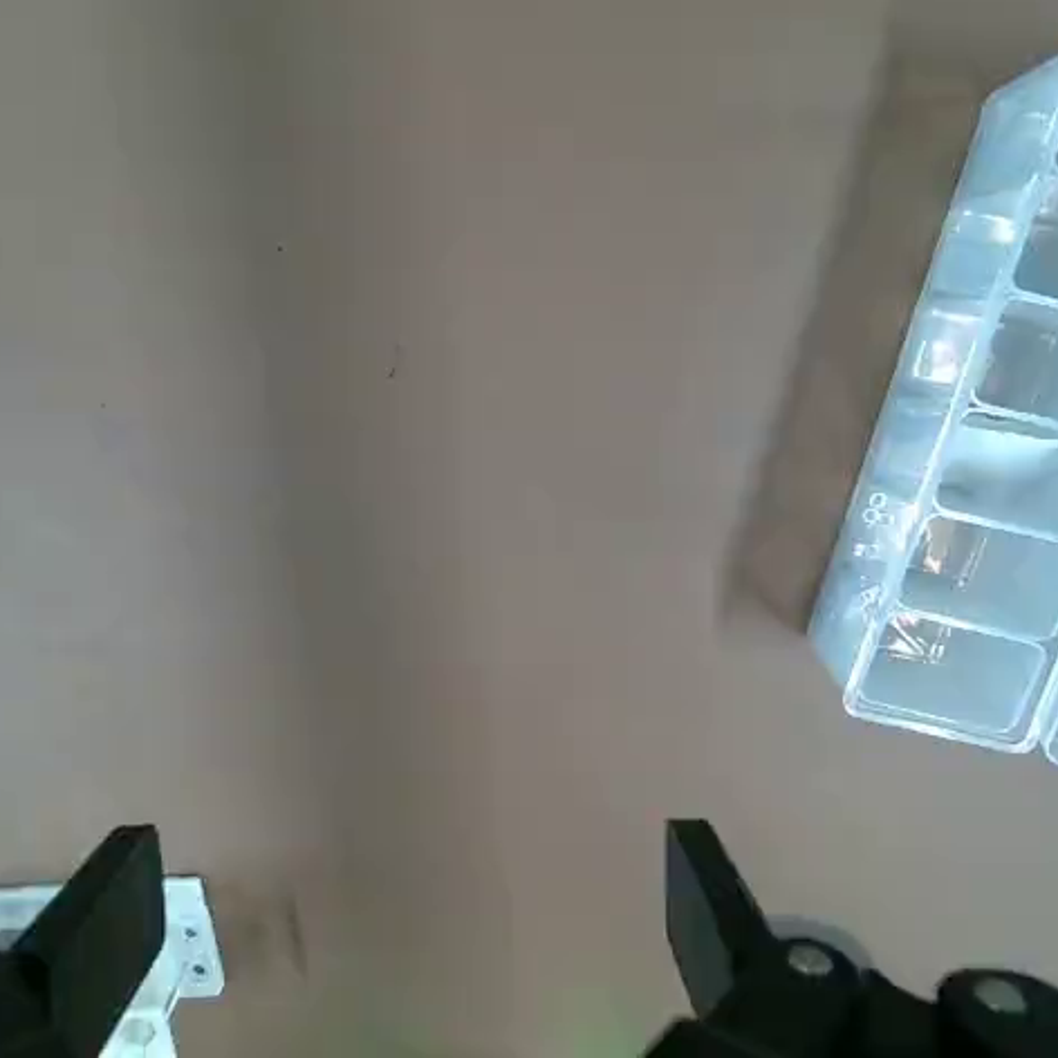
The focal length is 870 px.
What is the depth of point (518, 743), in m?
0.60
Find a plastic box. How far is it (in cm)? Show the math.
Position in the image: (1000, 604)
Edge pixels: (997, 93), (997, 747)
Apparent span = 747 - 93 = 654 px
True span ≈ 35.6 cm
Distance from the camera = focal length · true span / apparent span = 870 · 35.6 / 654 = 47.4 cm
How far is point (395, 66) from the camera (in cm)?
49.6
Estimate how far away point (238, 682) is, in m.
0.60
